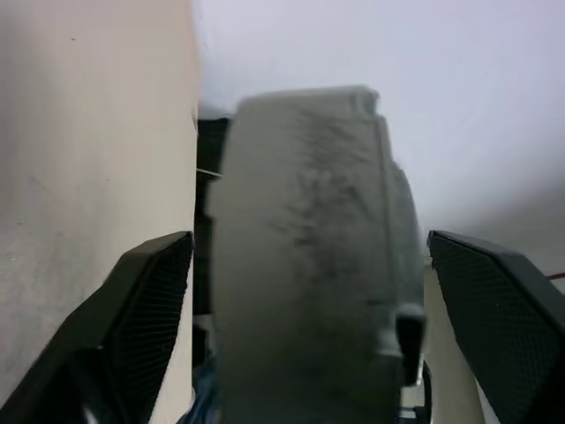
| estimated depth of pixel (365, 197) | 7.9cm |
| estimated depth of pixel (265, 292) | 7.4cm |
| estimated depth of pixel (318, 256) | 7.5cm |
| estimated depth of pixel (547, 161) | 86.5cm |
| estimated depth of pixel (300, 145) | 8.6cm |
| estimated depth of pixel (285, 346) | 7.0cm |
